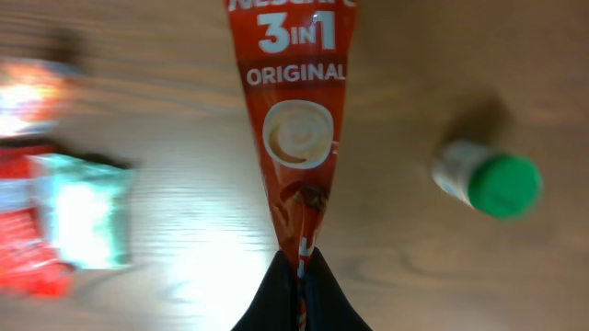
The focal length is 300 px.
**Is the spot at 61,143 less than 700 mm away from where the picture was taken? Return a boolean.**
True

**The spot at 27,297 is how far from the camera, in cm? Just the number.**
34.8

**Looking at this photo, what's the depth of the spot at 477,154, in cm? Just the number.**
31.0

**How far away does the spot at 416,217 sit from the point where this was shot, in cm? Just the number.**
38.7

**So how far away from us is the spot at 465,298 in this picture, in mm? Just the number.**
434

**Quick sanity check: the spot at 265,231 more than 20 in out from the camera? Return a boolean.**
False

